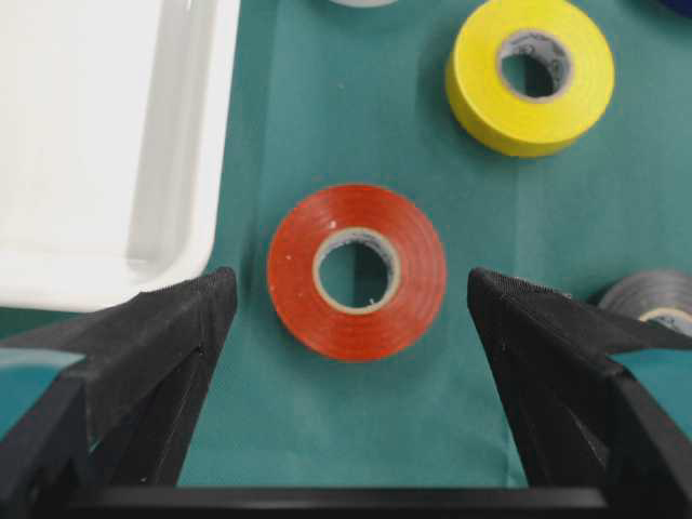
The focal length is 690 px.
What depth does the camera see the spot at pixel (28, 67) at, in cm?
30.1cm

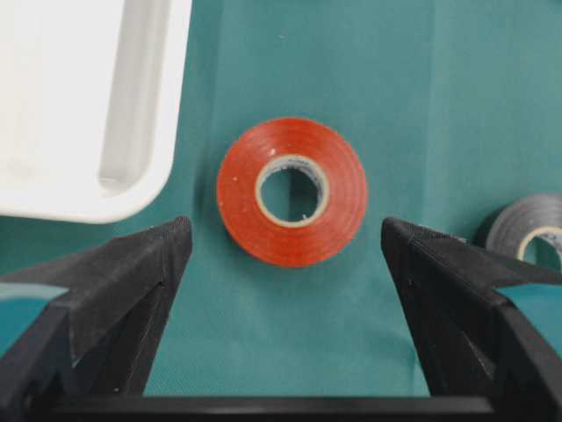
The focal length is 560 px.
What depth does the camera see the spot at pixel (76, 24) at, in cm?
29.0cm

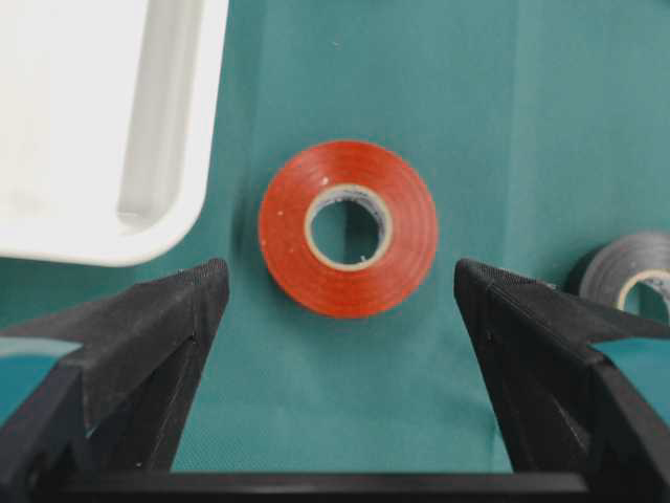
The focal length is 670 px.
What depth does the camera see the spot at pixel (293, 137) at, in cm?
29.3cm

